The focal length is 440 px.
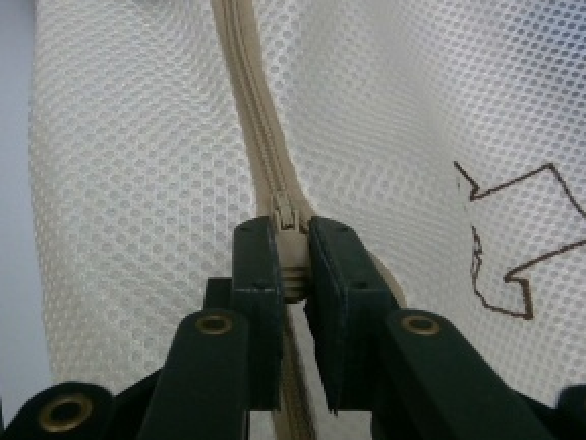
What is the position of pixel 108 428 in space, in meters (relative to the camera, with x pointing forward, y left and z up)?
(0.050, 0.022, -0.025)

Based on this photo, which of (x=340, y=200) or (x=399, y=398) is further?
(x=340, y=200)

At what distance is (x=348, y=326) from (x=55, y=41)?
0.129 m

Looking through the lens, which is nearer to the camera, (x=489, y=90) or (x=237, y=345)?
(x=237, y=345)

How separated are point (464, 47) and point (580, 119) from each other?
0.172ft

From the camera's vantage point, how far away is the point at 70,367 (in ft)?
0.300

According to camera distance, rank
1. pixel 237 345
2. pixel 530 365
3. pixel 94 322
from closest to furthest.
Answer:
1. pixel 237 345
2. pixel 94 322
3. pixel 530 365

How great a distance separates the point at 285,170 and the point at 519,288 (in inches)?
4.26

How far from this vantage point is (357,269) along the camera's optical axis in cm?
7.9

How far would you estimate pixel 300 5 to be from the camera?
130mm

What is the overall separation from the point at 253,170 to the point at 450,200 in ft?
0.296

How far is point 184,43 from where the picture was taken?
0.133 meters

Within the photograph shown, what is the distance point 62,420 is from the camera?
0.051m

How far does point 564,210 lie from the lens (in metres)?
0.174

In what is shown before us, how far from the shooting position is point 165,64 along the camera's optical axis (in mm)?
132

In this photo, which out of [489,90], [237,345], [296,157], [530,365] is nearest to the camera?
[237,345]

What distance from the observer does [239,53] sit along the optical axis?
122mm

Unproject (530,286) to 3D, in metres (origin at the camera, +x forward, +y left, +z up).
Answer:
(0.166, -0.085, -0.024)

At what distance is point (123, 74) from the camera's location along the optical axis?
5.20 inches

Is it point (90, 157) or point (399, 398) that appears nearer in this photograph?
point (399, 398)

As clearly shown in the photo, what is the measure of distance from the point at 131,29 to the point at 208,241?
0.293 feet

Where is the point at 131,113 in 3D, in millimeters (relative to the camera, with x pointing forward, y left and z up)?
(118, 44, 29)

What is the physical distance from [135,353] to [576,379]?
0.144 metres
